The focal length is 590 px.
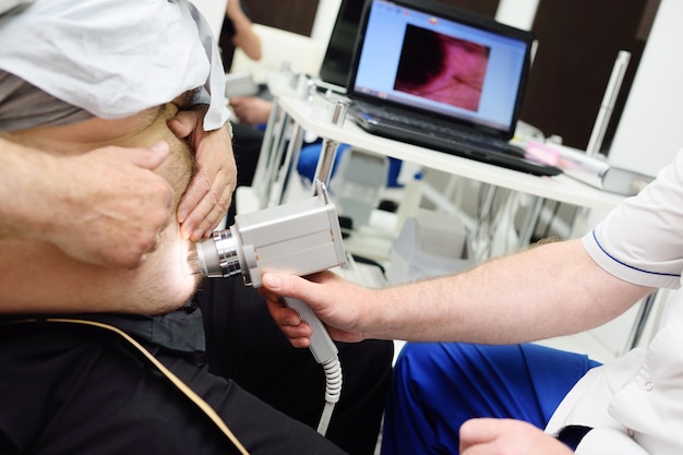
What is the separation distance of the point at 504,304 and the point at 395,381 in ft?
0.73

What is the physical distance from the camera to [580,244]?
37.8 inches

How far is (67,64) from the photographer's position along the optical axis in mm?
640

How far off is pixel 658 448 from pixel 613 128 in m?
2.00

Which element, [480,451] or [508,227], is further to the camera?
[508,227]

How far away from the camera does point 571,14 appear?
11.8 feet

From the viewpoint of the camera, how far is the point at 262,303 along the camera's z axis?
975 millimetres

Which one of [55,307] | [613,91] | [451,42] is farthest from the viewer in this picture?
[613,91]

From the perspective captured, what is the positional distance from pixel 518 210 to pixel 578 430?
107 inches

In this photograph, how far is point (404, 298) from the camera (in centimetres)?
89

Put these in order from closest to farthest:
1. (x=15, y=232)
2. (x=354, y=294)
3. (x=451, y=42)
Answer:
(x=15, y=232), (x=354, y=294), (x=451, y=42)

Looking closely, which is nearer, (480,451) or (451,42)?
(480,451)

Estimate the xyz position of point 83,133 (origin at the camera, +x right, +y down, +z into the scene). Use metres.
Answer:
(-0.30, -0.11, 0.69)

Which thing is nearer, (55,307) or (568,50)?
(55,307)

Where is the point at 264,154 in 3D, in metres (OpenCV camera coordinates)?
(-0.31, -0.29, 2.35)

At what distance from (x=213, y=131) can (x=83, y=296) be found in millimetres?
347

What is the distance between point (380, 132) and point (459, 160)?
0.63 feet

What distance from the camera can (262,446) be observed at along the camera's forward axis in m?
0.69

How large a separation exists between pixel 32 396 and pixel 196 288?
26cm

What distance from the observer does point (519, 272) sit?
936mm

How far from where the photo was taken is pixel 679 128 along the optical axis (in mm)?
2004

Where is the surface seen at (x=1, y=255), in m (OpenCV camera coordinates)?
(-0.36, 0.03, 0.63)

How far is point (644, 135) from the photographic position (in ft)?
7.07
